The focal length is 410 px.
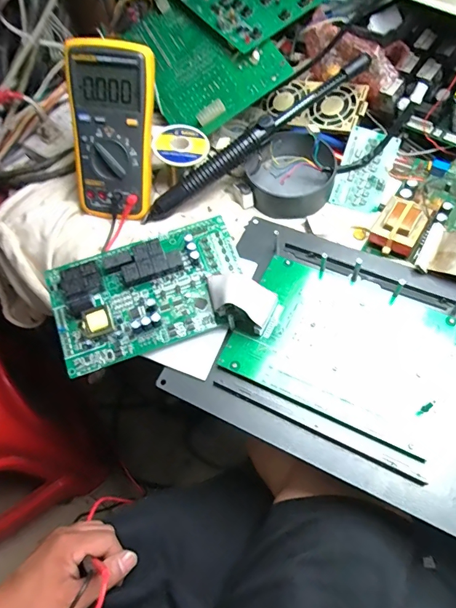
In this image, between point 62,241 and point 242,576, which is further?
point 62,241

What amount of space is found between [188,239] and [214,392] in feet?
0.52

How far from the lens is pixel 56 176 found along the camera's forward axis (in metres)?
0.51

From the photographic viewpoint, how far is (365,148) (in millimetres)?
501

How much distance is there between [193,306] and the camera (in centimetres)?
41.8

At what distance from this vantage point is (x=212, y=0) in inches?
20.58

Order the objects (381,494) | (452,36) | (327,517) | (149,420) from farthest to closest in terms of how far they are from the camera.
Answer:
(149,420), (452,36), (327,517), (381,494)

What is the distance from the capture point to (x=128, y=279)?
420 mm

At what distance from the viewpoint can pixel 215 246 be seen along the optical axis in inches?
17.35

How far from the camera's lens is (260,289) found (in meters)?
0.41

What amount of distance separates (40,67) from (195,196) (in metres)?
0.28

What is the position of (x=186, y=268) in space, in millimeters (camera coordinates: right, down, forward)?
(-43, -38, 431)

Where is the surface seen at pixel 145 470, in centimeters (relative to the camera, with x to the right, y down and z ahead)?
(-20.8, 41.9, 103.2)

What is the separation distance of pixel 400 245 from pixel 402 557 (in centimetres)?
30.2

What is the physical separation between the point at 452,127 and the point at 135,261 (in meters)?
0.41

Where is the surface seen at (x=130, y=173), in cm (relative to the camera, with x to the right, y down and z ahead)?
(-10.9, -14.5, 45.8)

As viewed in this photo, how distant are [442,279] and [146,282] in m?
0.30

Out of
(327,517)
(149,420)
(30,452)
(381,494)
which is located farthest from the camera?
(149,420)

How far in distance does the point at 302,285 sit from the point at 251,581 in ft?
0.97

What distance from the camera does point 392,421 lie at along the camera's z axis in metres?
0.37

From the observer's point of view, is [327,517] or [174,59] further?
[174,59]

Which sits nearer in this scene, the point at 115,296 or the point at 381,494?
the point at 381,494

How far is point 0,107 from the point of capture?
1.695 feet
